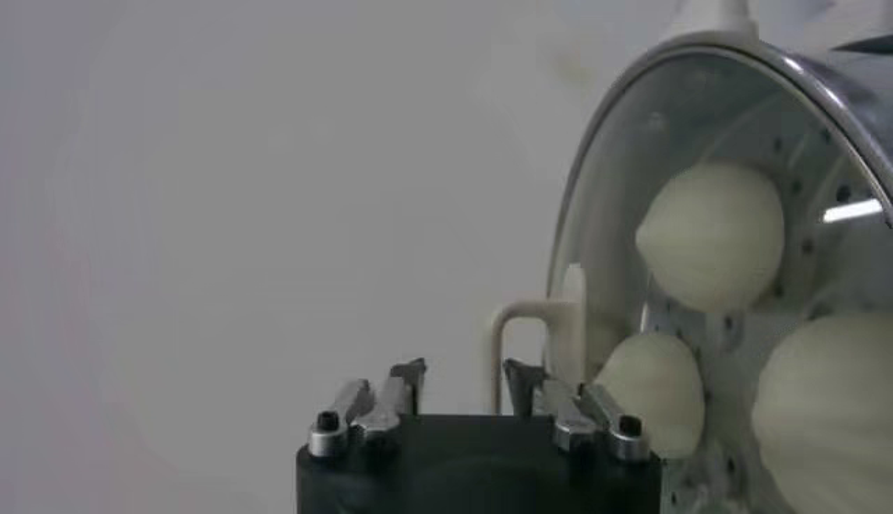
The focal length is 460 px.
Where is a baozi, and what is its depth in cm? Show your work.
Position in the image: (713, 235)
Edge pixels: (654, 201), (778, 270)
Span in the image = sqrt((778 - 654)^2 + (270 - 201)^2) = 142 px
Physical span ≈ 6.9 cm
Depth = focal length * physical span / span in the image = 460 * 6.9 / 142 = 22.4 cm
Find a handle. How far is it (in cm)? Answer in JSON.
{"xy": [529, 342], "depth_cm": 52.4}
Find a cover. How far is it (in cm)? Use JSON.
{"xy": [614, 196], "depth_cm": 27.8}
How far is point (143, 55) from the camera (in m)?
0.539
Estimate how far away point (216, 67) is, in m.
0.537
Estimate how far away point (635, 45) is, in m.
0.554
